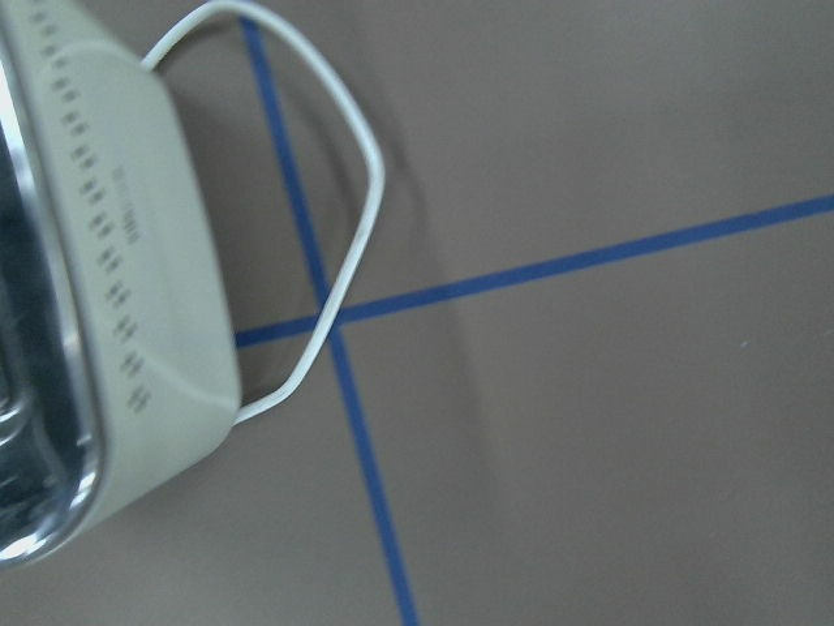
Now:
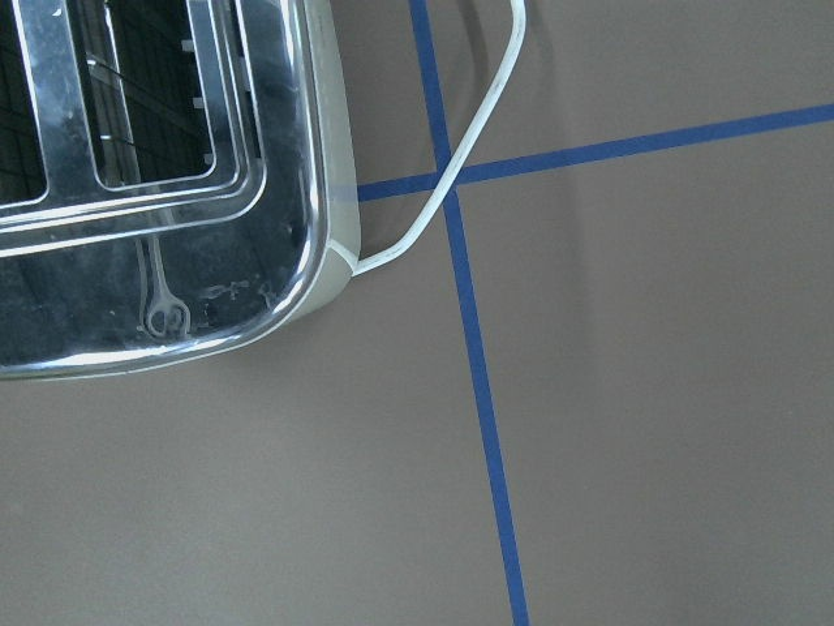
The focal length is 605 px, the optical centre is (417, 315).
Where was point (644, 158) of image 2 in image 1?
[522, 288]
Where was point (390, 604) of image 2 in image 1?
out of view
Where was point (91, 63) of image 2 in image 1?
out of view
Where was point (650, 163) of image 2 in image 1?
[529, 293]
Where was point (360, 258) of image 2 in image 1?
[243, 405]
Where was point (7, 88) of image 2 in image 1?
out of view
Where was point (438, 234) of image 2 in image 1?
[326, 372]
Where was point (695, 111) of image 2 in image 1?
[569, 239]
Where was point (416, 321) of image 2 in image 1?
[305, 463]
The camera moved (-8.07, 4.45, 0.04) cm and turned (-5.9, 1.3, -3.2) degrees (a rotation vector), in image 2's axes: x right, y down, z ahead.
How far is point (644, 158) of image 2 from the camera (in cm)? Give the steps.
In image 1: (522, 288)
Lens distortion: small
With the camera's turn undone = (522, 288) rotated by (5.9, -1.3, 3.2) degrees = (512, 231)
Shift in x = 512 - 644 = -132 px
Pixels from centre = 512 - 417 = 95 px
Depth = (focal length · move right - pixels from centre · move ahead) / shift = (605 · (-8.07) - 95 · 0.04) / (-132) = (-4882.35 - 3.8) / (-132) = -4886.15 / (-132) = 37.0 cm
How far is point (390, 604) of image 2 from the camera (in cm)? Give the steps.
In image 1: out of view, so can't triangulate
Depth by eye ≈ 39.6 cm
